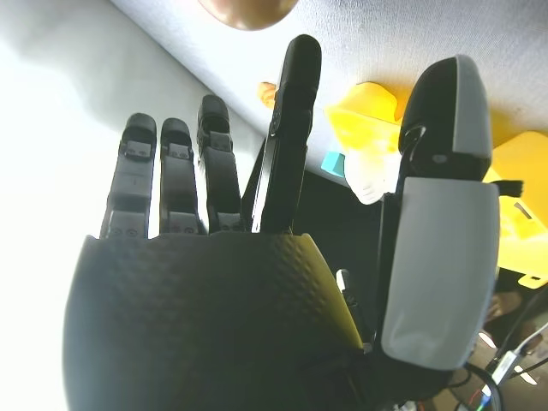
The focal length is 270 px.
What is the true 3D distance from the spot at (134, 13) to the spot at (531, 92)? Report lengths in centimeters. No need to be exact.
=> 31 centimeters
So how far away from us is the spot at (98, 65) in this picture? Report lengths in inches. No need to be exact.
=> 10 inches
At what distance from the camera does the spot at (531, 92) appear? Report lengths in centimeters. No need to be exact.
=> 12 centimeters
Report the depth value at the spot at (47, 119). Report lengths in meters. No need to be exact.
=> 0.25 meters
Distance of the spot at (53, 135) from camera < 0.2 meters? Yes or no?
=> no
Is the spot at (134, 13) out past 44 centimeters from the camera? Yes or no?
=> no
